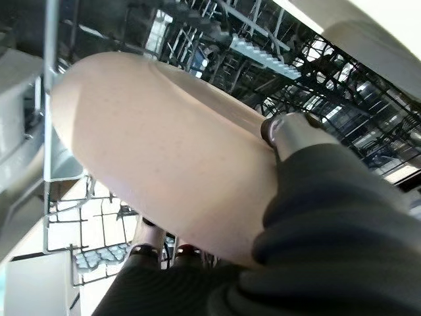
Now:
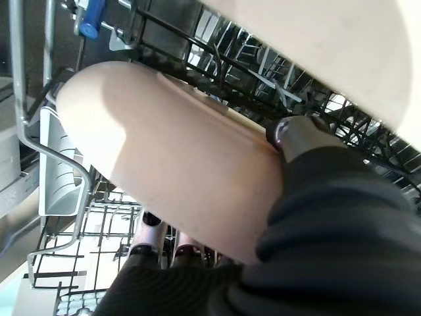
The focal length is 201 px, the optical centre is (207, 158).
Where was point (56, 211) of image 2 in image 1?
[60, 175]
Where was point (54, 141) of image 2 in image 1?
hidden
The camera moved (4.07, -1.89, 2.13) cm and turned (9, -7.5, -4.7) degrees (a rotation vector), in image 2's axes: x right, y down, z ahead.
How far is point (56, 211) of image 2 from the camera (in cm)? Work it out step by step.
Same point in image 1: (60, 175)
Lens distortion: small
Corrected for the turn = (60, 175) rotated by (-9, 7.5, 4.7) degrees = (93, 194)
Shift in x = 93 - 56 = 37 px
Pixels from centre = 93 - 207 = -114 px
Depth = (focal length * move right - pixels from centre * move ahead) / shift = (201 * 4.07 - (-114) * 2.13) / 37 = (818.07 - (-242.82)) / 37 = 1060.89 / 37 = 28.7 cm
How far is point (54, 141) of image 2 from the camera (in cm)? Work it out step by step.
Same point in image 1: hidden, so can't triangulate
Depth: about 21.4 cm
